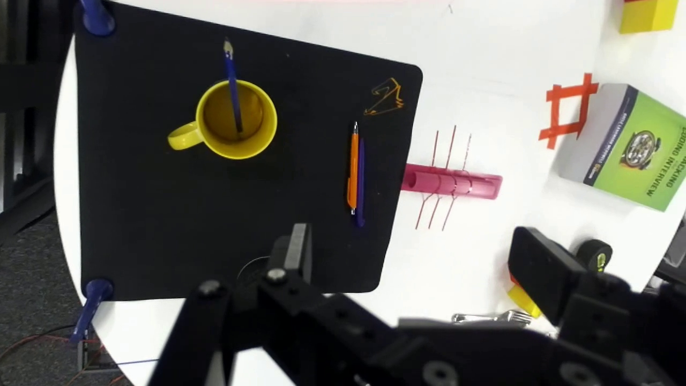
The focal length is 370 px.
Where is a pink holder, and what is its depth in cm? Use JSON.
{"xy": [456, 182], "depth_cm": 58.1}
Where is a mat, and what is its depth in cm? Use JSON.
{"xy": [188, 214], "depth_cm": 49.2}
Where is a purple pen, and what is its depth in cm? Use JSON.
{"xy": [361, 187], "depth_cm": 54.8}
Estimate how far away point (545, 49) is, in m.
0.58
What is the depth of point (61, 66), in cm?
85.5
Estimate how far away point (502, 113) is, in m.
0.59
